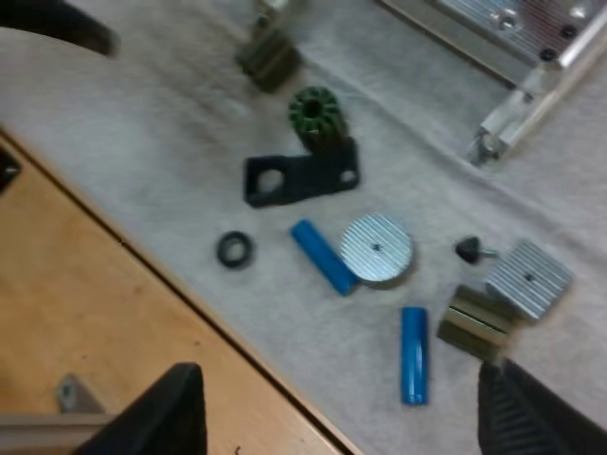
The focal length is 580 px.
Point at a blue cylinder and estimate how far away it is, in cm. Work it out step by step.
Position in the image: (413, 354)
Endpoints: (414, 307), (414, 405)
Size in pixels = 405 - 307 = 98 px
True size ≈ 6.5 cm
Distance = focal length × true size / size in pixels = 580 × 6.5 / 98 = 38.5 cm
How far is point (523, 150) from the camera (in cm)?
42.6
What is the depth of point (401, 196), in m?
0.440
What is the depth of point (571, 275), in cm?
37.4
